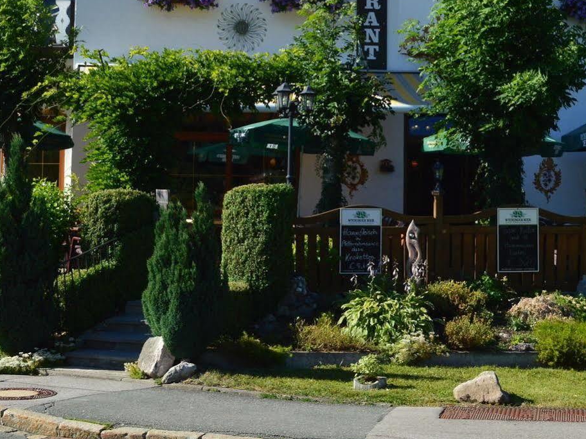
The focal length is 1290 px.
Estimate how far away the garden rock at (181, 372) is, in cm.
1328.9
